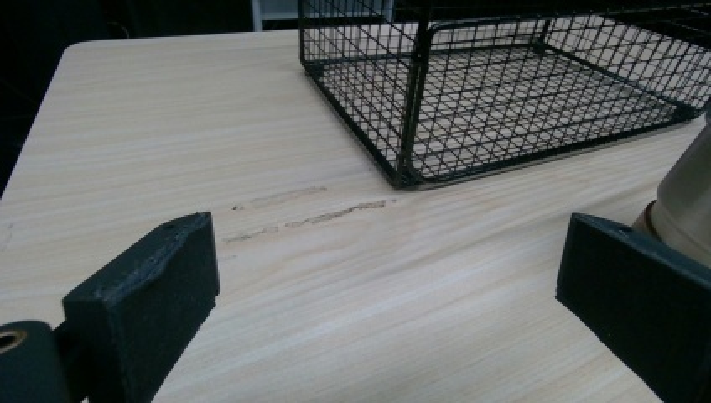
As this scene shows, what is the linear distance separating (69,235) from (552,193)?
28.8 centimetres

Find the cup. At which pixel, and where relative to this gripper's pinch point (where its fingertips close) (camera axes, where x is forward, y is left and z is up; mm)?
[688,202], offset (35, -127, 7)

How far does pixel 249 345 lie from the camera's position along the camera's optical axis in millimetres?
152

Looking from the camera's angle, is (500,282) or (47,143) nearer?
(500,282)

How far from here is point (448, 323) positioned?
0.16m

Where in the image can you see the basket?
(503,93)

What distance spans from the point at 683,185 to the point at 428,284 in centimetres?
11.6

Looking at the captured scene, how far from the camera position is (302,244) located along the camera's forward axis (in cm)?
19.4

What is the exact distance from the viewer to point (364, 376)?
14.4cm

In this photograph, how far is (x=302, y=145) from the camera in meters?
0.27

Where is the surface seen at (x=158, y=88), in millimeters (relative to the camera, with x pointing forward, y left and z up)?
(318, 174, 100)

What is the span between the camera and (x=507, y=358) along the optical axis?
153 mm

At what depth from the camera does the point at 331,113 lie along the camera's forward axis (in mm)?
302

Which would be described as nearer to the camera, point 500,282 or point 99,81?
point 500,282

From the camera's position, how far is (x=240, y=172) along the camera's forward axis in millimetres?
237

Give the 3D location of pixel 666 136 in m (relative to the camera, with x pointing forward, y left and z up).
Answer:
(0.315, -0.271, 0.057)

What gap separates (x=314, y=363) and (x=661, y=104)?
40.5cm

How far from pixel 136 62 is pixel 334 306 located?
33.4 cm

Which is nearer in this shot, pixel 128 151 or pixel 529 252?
pixel 529 252
